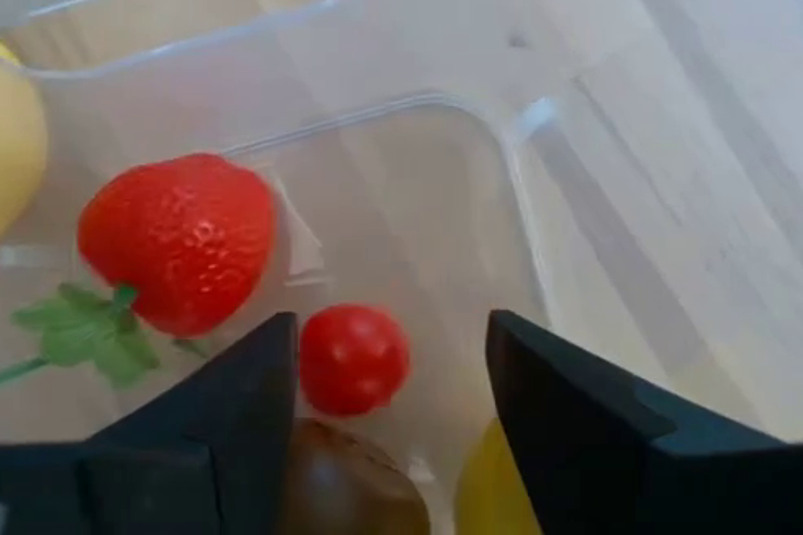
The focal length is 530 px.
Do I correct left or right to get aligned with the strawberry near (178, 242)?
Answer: left
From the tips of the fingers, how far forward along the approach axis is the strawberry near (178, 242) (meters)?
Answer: 0.006 meters
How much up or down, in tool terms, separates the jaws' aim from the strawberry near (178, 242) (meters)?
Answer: up by 0.017 meters
